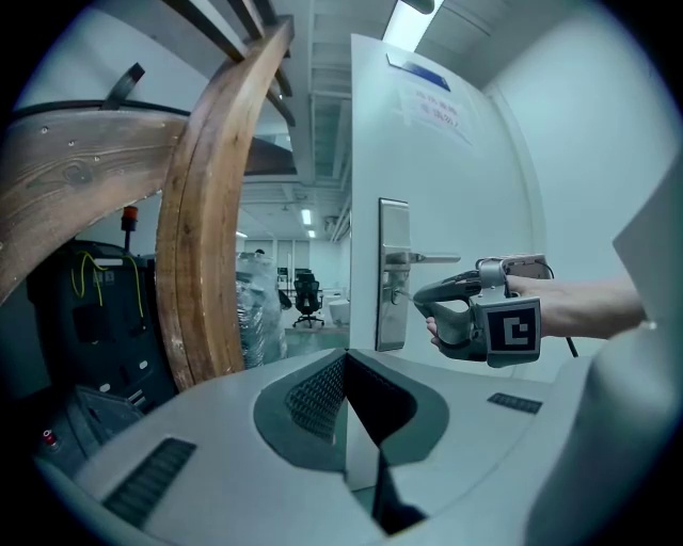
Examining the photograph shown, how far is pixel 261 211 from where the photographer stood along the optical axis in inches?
123.84

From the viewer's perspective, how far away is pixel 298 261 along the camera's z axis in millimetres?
3365

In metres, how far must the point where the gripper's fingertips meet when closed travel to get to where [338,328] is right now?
2.932

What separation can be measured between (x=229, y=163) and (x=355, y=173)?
0.315 m

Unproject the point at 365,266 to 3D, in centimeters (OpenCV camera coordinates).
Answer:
(4.3, -1.2, 31.7)

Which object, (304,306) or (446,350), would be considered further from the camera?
(304,306)

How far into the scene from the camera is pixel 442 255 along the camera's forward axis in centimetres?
27.6

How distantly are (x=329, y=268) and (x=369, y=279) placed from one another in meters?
3.066

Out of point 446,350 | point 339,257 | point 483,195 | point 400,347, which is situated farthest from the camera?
point 339,257

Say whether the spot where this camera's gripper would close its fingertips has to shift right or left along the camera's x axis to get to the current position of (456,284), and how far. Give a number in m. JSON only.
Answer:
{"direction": "right", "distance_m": 0.128}

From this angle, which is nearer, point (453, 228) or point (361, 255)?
point (361, 255)

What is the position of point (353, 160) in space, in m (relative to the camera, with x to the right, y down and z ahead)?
(0.021, -0.239, 0.304)

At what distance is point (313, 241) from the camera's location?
331.8cm

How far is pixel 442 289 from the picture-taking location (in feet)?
0.619

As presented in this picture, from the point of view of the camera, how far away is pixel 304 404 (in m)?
0.064

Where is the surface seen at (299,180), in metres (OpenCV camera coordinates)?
(-0.681, -1.398, 2.228)

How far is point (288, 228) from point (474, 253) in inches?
130.83

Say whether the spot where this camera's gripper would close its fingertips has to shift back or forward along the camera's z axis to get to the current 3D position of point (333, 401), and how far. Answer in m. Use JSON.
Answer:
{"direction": "back", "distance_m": 0.025}

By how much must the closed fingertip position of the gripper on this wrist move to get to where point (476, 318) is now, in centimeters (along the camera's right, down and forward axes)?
(11.7, -0.9, 1.4)

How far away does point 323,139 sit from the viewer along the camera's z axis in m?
1.514

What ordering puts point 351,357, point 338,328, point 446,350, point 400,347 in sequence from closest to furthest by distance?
point 351,357
point 446,350
point 400,347
point 338,328

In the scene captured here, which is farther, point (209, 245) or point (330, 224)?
point (330, 224)

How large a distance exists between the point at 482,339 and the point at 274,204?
3.648 m

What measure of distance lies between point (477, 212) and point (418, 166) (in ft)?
0.747

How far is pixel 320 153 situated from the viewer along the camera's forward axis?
176.7 centimetres

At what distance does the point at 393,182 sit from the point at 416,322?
1.057ft

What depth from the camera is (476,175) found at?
376 mm
